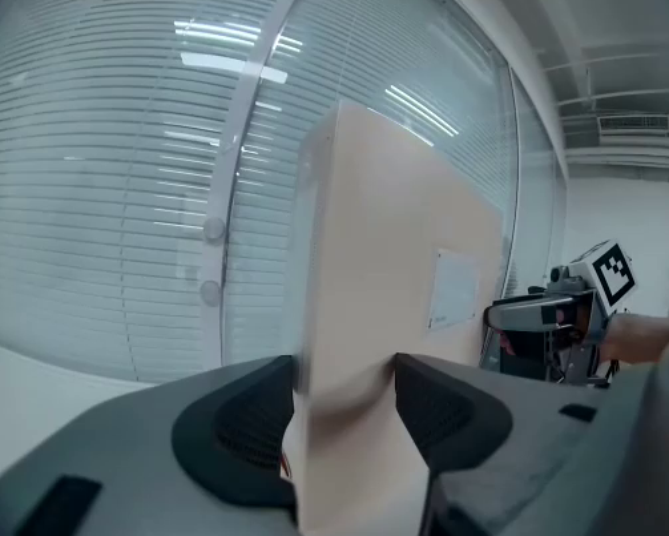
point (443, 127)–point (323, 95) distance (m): 0.374
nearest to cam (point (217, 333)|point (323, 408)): point (323, 408)
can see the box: True.
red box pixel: Not in this picture.
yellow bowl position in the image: Yellow bowl not found.
